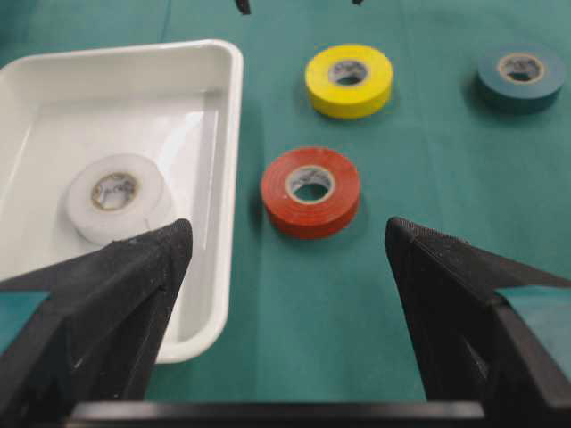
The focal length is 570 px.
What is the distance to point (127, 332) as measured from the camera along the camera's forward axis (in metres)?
0.136

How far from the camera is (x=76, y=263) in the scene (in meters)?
0.121

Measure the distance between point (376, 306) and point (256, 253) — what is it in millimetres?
95

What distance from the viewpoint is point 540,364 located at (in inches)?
3.41

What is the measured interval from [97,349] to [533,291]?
9.4 cm

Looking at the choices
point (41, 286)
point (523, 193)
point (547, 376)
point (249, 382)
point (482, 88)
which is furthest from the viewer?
point (482, 88)

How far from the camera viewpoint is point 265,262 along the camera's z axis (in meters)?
0.411

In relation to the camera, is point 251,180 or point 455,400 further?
point 251,180

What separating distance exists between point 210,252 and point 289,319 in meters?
0.080

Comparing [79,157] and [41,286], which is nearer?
[41,286]

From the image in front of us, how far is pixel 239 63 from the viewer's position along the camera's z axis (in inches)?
18.93

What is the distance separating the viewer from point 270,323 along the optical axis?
1.257 feet

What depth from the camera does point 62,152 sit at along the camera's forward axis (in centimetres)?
49.8

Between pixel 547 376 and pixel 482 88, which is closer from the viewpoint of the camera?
pixel 547 376

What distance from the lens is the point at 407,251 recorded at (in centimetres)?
14.1

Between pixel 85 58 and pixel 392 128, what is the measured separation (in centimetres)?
27.6

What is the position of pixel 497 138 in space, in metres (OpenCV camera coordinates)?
(0.176, -0.057, 0.457)

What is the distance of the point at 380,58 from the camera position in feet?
1.629

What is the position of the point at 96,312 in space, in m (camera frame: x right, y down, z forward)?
(-0.034, 0.019, 0.105)

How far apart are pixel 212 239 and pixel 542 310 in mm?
345

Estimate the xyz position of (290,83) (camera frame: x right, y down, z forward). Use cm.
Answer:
(1.1, -11.5, 52.0)

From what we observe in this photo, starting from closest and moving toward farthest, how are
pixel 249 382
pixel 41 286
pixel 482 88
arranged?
pixel 41 286 < pixel 249 382 < pixel 482 88

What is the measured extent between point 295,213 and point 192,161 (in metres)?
0.115
